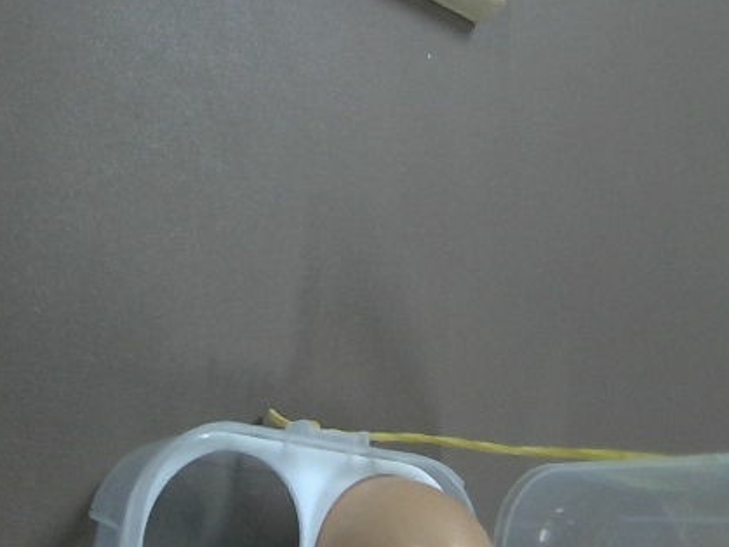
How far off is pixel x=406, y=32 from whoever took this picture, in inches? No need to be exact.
12 in

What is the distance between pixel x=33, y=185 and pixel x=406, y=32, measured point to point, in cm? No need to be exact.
16 cm

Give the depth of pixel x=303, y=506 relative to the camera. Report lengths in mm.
207 mm

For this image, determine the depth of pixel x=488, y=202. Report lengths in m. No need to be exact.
0.32 m

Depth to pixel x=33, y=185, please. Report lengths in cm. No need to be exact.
21 cm

